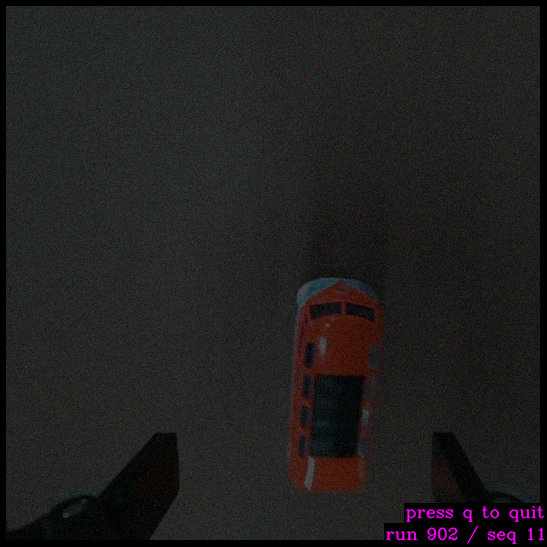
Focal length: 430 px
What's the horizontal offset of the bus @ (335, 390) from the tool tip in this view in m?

It comes to 0.012 meters to the right.

